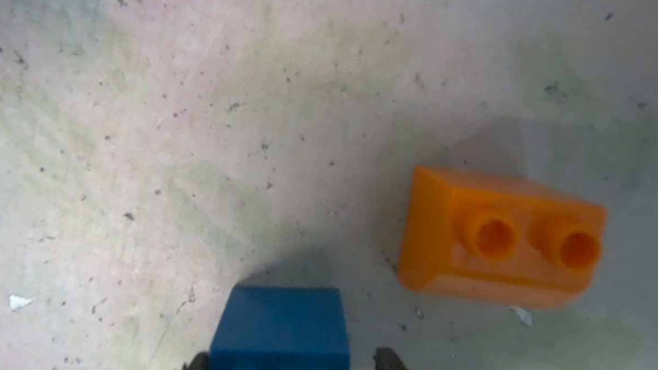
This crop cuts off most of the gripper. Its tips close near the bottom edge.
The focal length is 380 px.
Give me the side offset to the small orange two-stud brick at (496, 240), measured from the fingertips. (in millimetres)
Right 43 mm.
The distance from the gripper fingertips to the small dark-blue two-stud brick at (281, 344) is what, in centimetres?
1.7 cm.
